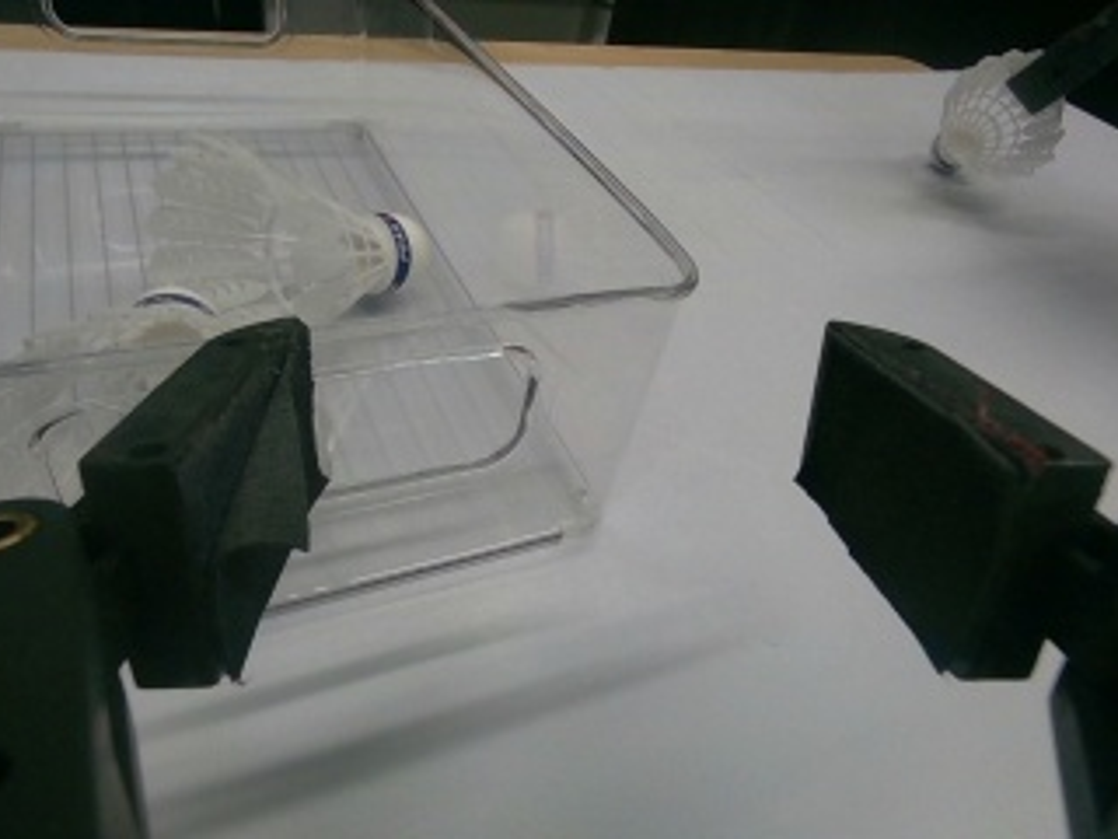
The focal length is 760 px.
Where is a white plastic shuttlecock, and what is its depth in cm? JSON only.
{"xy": [993, 141], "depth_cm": 40.5}
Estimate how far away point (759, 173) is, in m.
0.405
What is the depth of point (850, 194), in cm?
40.5
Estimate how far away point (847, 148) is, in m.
0.456
